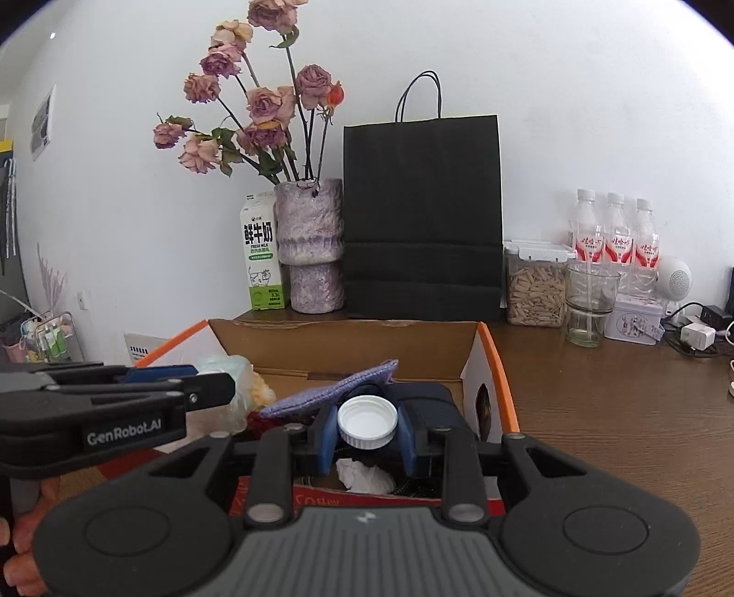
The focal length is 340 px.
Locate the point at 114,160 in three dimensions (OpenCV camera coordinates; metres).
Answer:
(-0.849, -0.574, 0.800)

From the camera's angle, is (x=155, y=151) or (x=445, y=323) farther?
(x=155, y=151)

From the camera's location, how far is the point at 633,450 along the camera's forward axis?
0.722 ft

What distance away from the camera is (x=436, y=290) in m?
0.523

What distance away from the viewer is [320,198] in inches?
21.12

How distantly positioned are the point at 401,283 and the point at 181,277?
66.5 cm

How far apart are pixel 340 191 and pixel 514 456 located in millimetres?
563

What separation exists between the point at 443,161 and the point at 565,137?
0.250 metres

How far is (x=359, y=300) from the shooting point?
573mm

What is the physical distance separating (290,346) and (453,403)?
205 mm

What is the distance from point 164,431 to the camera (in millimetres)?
101

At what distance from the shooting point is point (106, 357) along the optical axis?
120.6 cm

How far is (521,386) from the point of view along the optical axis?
34.5 cm

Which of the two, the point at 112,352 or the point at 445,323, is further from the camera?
the point at 112,352

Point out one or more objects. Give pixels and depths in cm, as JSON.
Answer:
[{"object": "dark blue case", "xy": [426, 399], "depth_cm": 25.6}]

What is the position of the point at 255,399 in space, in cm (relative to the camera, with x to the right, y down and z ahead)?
(-9.6, 5.7, 27.6)

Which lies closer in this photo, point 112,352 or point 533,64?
point 533,64

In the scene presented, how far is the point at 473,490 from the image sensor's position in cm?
6.3
